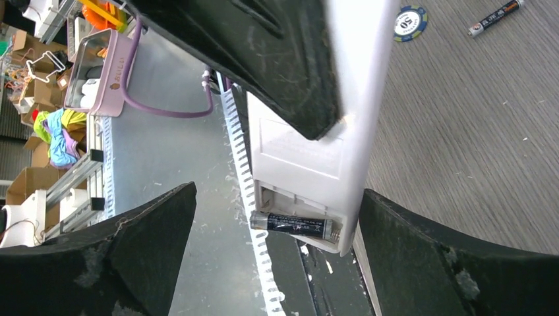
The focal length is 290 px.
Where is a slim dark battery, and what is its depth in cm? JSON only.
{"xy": [294, 225], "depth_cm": 14.0}
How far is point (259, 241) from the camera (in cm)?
36.1
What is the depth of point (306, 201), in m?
0.13
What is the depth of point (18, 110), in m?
2.97
